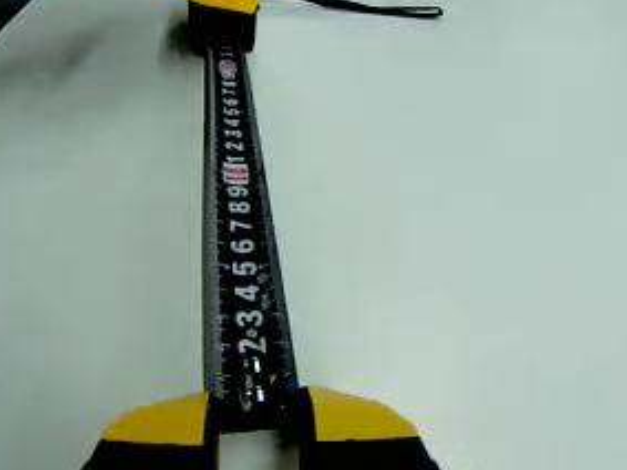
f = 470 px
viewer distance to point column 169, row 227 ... 182 mm
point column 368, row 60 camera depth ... 280 mm
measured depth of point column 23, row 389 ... 129 mm
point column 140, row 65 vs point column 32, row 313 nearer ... point column 32, row 313
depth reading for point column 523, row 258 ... 172 mm
